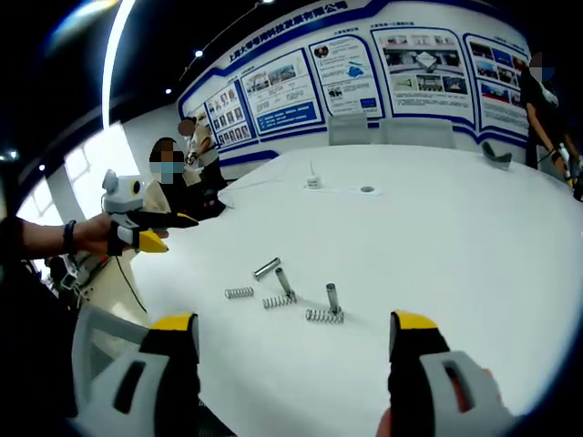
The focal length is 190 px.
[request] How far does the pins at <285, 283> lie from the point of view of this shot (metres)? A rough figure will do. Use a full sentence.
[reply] The pins at <285, 283> is at a depth of 0.27 metres.
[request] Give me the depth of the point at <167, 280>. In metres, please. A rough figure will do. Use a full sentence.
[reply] The camera sees the point at <167, 280> at a depth of 0.39 metres.
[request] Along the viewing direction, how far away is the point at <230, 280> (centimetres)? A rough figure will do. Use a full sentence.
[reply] Relative to the camera, the point at <230, 280> sits at a depth of 35 centimetres.
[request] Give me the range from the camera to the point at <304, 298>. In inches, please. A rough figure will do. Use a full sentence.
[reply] The camera is separated from the point at <304, 298> by 11 inches.
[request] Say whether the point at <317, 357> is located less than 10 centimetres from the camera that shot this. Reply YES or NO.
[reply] NO
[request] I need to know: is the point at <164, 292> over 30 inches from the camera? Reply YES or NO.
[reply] NO
